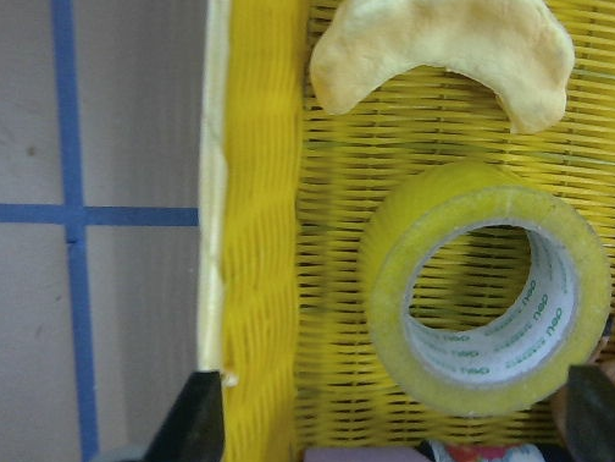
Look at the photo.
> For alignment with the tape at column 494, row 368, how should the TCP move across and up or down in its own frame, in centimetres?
5.8 centimeters right and 4.8 centimeters down
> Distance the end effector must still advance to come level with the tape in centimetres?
~11.0 centimeters
